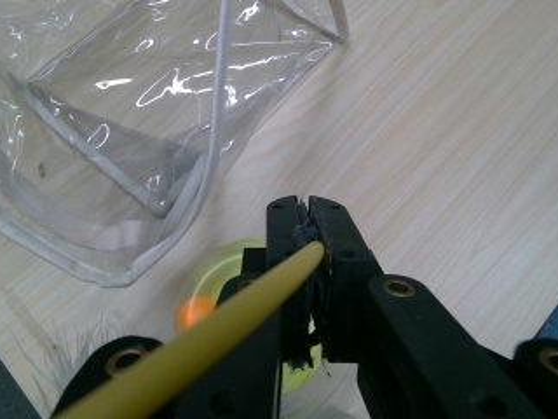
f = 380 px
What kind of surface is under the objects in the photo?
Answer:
A light wood-grain surface
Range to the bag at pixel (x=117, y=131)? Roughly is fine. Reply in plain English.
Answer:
Measured from the camera, the bag at pixel (x=117, y=131) is 13 in away.
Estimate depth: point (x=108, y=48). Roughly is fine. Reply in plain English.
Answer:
Relative to the camera, point (x=108, y=48) sits at a depth of 15 in.
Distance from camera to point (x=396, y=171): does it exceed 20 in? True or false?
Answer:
False
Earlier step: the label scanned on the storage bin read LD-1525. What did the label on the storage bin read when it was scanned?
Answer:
LD-1525
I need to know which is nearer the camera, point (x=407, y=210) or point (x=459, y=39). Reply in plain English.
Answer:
In the comparison between point (x=407, y=210) and point (x=459, y=39), the closer to the camera is point (x=407, y=210).
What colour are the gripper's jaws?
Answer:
The gripper's jaws are black.
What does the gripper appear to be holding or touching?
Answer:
It appears to be holding a long, thin stick-like object.
